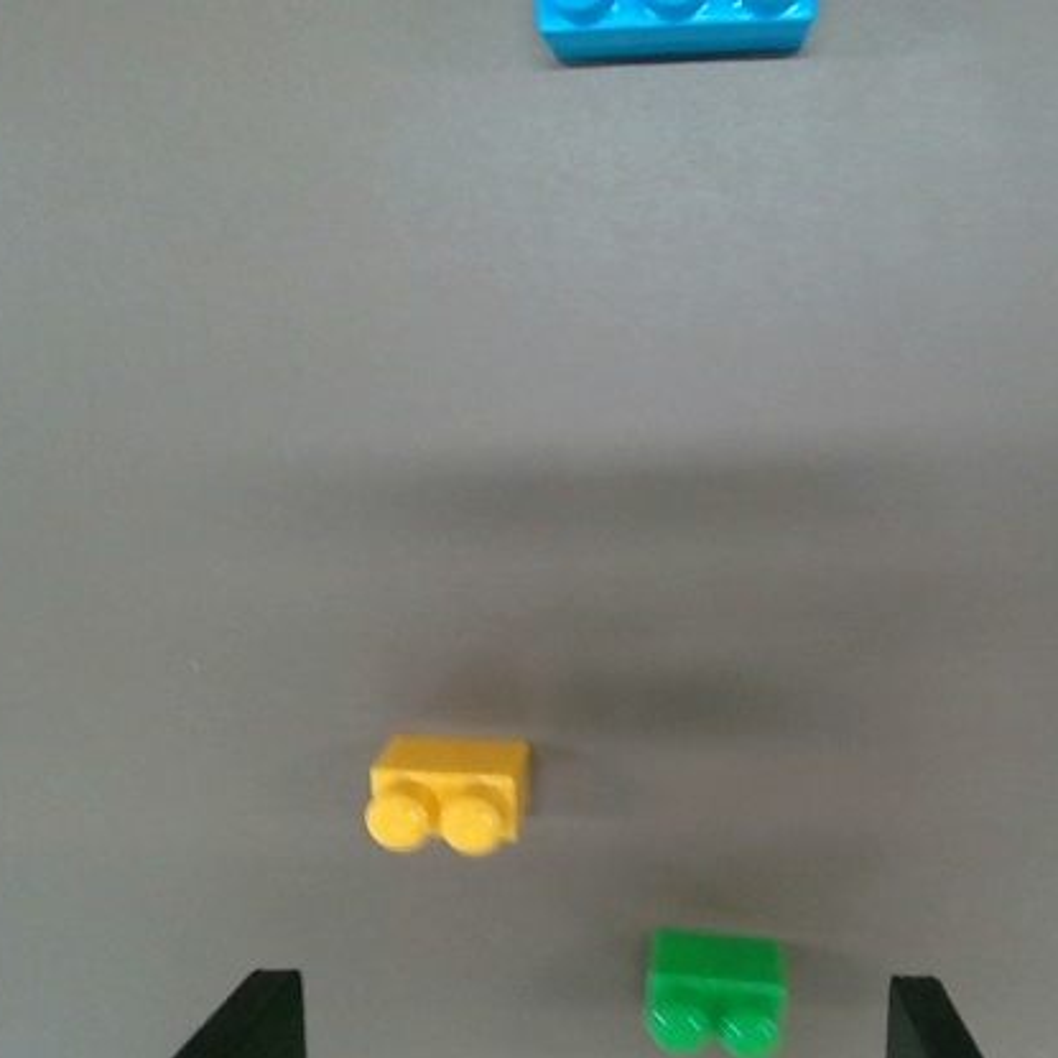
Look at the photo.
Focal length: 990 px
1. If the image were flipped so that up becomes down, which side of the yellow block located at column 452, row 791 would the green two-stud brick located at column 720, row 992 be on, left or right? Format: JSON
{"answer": "right"}
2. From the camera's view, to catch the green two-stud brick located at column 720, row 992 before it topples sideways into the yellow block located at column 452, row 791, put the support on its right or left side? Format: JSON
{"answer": "left"}
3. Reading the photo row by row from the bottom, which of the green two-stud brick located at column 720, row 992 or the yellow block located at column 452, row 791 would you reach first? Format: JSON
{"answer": "the green two-stud brick"}
